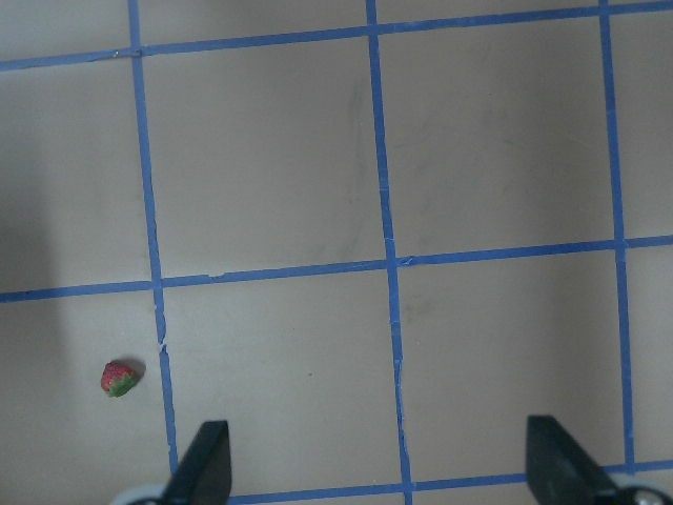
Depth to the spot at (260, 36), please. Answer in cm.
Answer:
roughly 49.6 centimeters
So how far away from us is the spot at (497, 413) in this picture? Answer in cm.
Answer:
roughly 51.2 centimeters
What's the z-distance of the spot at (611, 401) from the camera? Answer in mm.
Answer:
roughly 511 millimeters
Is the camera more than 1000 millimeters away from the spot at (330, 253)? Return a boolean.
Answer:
false
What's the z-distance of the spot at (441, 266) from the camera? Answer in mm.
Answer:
roughly 506 millimeters
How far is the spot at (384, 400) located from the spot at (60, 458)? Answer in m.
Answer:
roughly 0.350 meters
